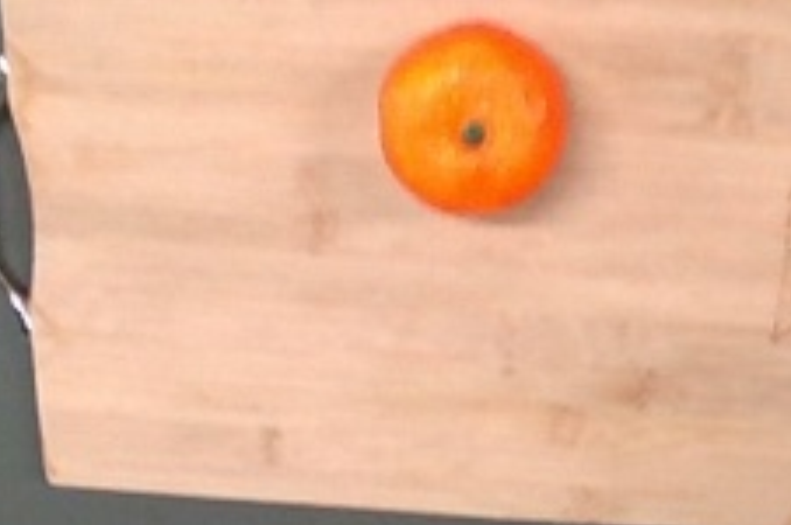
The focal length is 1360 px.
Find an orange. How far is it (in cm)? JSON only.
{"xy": [474, 110], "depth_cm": 45.5}
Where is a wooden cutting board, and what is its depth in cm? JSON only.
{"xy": [264, 323], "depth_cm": 54.4}
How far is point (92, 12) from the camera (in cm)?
49.7
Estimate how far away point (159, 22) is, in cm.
49.9
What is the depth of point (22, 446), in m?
0.58
